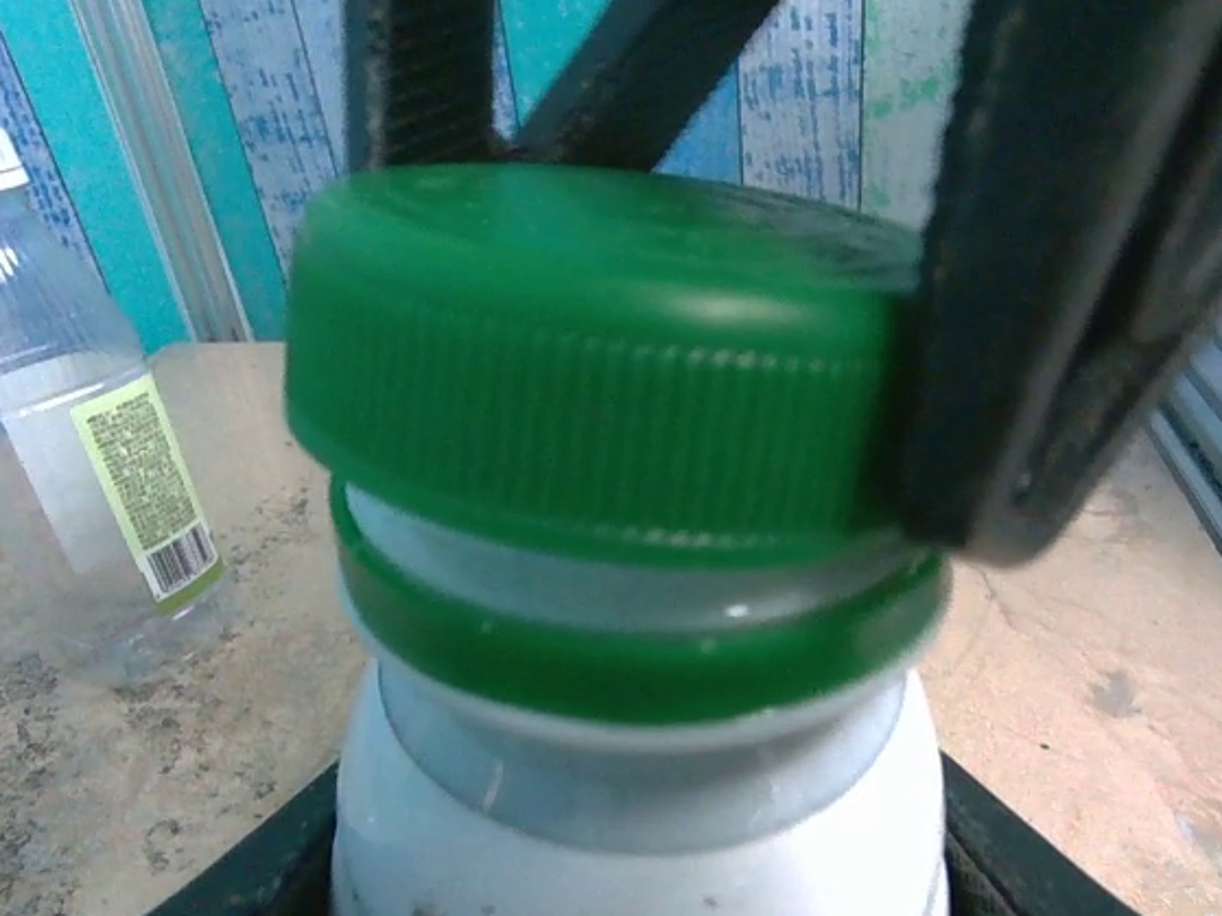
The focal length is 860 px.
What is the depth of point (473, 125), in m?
0.069
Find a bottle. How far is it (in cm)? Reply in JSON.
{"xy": [44, 398], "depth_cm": 27.8}
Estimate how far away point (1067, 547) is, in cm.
35.5
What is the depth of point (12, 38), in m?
0.593
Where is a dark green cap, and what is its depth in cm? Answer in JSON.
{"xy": [608, 366], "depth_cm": 4.2}
